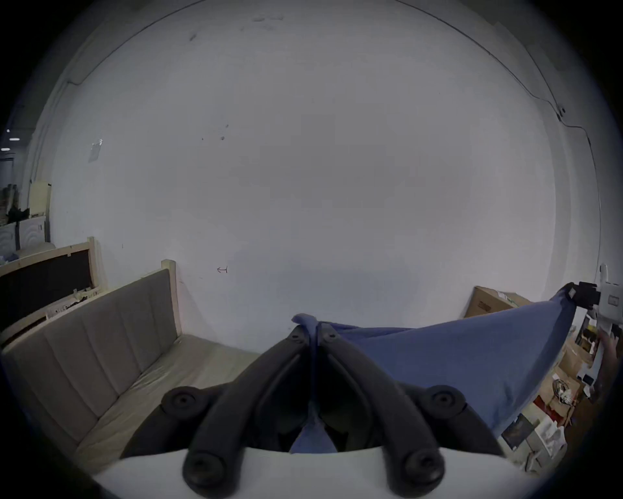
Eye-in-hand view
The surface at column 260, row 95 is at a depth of 22.6 in.
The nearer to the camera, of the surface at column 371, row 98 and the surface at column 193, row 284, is the surface at column 371, row 98.
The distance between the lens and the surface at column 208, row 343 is 29.2 in.
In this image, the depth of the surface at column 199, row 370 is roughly 22.0 in.
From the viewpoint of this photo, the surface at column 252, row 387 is 2.1 in away.
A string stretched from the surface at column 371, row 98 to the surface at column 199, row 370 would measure 52.6 in.
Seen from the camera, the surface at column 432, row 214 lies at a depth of 26.4 in.
